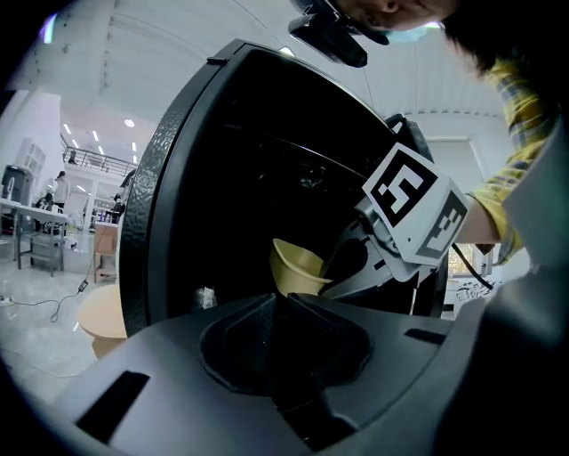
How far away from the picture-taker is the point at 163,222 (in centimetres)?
6.6

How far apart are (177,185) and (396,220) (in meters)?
0.17

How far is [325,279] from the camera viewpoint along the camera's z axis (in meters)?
0.18

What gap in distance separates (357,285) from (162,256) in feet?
0.61

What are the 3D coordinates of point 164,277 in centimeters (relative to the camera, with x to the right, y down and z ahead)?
(-7.4, 3.0, 6.4)

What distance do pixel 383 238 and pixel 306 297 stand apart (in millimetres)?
103

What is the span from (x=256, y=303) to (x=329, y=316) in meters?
0.06

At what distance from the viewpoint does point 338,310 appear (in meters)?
0.06

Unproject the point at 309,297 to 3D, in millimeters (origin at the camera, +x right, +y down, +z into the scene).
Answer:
(19, 50, 92)

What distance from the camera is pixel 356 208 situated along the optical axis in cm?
14.2

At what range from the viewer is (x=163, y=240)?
0.07m

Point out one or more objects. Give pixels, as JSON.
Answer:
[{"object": "container", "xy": [298, 266]}, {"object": "round wooden stool", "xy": [97, 316]}]

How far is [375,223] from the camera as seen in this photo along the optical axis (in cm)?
13.0

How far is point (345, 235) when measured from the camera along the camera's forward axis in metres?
0.18

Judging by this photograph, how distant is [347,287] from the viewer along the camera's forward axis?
0.490 feet

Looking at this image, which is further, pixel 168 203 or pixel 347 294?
pixel 347 294
